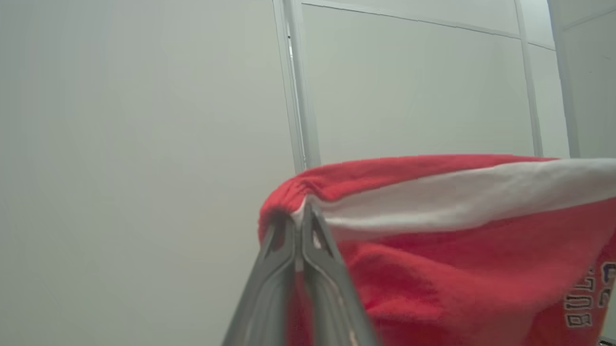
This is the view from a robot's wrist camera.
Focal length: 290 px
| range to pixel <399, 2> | 91.7 cm |
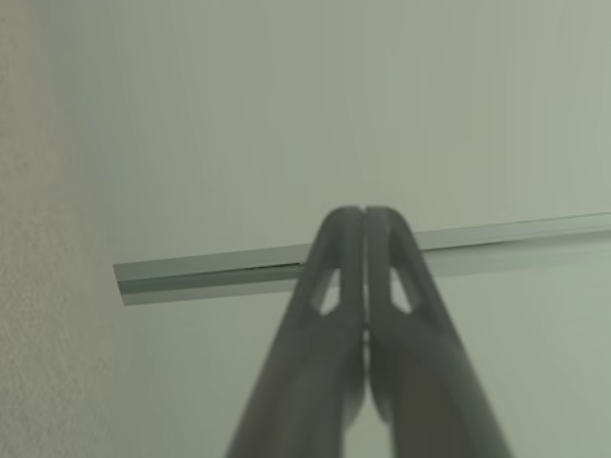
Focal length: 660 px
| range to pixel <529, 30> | 68.3 cm |
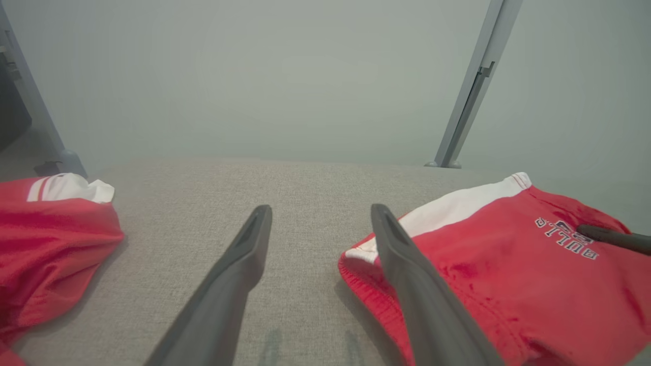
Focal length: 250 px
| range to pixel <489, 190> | 29.7 cm |
